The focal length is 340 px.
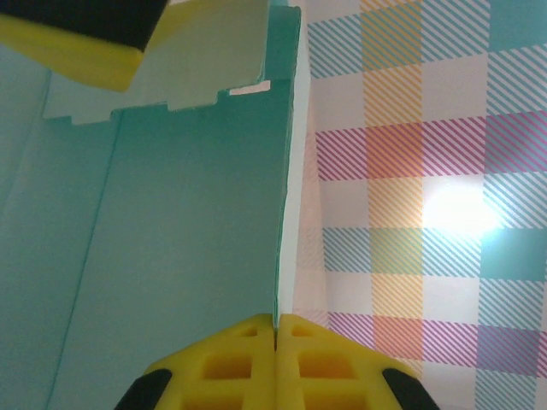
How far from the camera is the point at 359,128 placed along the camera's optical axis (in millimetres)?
563

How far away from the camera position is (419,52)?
0.51 meters

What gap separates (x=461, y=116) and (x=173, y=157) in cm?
50.1

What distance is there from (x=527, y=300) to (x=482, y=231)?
134mm

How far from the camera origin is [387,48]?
1.704 feet

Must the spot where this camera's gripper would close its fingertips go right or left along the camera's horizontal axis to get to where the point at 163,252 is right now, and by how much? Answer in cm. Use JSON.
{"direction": "left", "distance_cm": 4.8}

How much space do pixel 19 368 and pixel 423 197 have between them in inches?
21.98

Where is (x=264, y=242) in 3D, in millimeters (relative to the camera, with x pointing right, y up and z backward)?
(-2, -15, -139)

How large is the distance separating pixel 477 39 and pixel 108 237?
0.56 meters

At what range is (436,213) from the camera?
0.55 meters

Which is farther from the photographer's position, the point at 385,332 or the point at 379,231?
the point at 385,332

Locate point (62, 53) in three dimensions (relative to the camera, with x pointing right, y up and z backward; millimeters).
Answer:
(-44, 32, -70)

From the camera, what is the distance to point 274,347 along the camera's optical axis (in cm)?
7.3

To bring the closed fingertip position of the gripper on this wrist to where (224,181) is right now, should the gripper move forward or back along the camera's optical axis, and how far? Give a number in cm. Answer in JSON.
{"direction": "forward", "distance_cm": 5.8}

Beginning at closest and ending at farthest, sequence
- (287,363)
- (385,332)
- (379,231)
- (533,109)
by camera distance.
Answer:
(287,363), (533,109), (379,231), (385,332)

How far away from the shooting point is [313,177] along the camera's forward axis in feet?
1.80

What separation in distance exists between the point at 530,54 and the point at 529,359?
0.48m

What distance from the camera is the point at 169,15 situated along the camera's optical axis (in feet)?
0.39

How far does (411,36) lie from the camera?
0.51 metres

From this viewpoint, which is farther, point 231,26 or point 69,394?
point 69,394

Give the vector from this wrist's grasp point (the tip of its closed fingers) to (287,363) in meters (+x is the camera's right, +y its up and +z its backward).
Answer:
(0.002, 0.004, 0.027)

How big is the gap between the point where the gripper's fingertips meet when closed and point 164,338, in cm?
6.8

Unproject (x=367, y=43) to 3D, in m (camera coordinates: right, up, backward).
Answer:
(0.156, 0.258, -0.527)

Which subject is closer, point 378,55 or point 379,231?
point 378,55

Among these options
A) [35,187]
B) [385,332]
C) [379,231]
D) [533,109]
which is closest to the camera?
[35,187]

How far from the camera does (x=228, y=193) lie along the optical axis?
0.489 ft

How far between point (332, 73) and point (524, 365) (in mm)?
590
